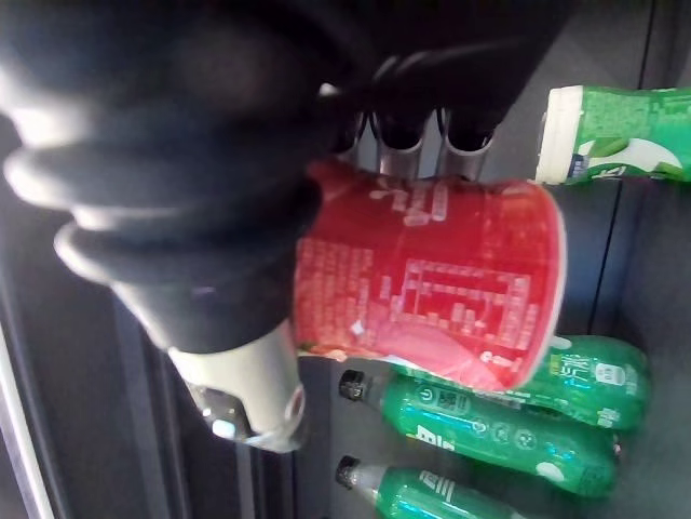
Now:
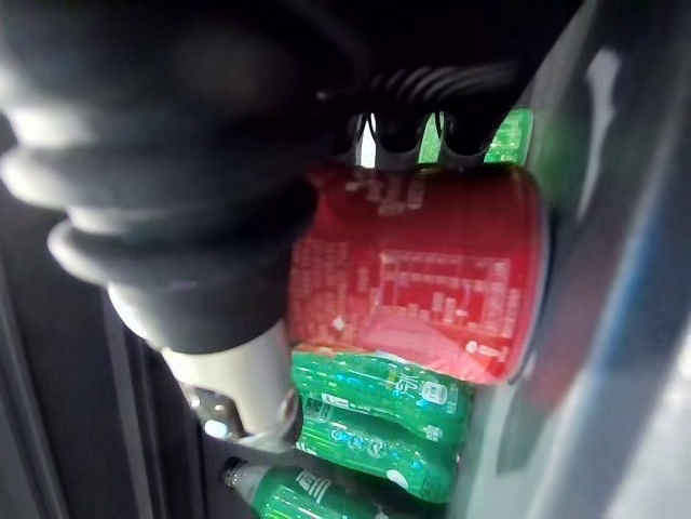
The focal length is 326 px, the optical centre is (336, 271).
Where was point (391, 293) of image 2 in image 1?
moved
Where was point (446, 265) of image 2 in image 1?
moved
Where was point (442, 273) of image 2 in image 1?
moved
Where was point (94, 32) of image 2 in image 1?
on the gripper
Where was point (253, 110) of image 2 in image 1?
on the gripper
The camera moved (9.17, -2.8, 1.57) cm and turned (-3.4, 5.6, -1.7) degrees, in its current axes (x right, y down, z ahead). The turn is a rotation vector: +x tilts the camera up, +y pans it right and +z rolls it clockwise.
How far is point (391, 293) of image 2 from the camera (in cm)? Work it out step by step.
In image 1: it moved, so can't triangulate
Depth ~ 9.2 cm
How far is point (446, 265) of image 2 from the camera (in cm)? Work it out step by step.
In image 1: it moved, so can't triangulate
Depth ~ 8.9 cm
